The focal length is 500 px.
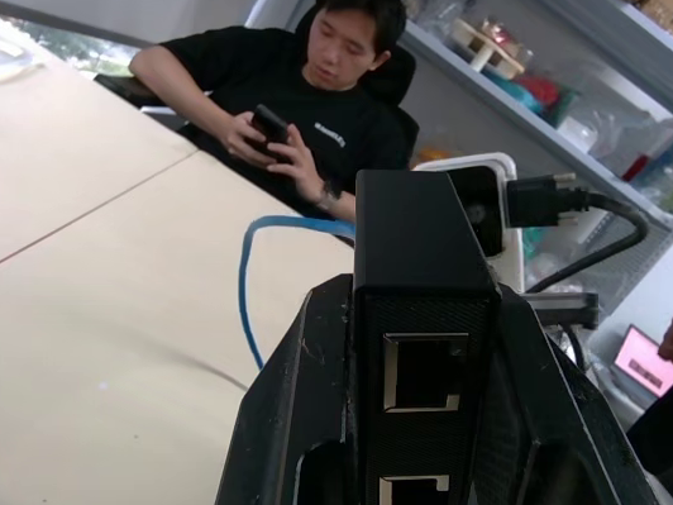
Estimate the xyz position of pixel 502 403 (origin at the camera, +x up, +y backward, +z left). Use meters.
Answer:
(-0.020, -0.066, -0.022)

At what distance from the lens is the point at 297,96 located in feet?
3.638

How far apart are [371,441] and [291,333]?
23 mm

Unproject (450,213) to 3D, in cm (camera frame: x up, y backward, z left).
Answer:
(0.8, -9.6, -2.2)

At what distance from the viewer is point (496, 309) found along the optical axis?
7.2 centimetres

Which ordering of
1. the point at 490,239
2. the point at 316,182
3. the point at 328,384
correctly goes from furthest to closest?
the point at 316,182 > the point at 490,239 > the point at 328,384

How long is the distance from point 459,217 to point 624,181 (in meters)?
1.835

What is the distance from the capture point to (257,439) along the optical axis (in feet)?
0.200

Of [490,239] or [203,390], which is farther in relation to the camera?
[203,390]

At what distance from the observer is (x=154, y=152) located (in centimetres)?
62.0

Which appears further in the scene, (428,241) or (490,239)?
(490,239)

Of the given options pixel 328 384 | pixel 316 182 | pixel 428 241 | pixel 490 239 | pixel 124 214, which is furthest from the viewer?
pixel 316 182

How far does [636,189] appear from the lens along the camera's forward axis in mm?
1662

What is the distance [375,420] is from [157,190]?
500 millimetres

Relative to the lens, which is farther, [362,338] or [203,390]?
[203,390]

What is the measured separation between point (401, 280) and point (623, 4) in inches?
66.71

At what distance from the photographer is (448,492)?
84mm

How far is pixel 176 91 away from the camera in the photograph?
0.959 meters

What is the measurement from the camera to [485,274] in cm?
7.5

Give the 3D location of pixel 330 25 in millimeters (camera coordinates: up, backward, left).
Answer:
(503, -1109, 12)

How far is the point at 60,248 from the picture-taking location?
0.354 meters

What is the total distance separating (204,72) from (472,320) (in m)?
1.061

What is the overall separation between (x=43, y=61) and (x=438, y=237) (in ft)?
2.355
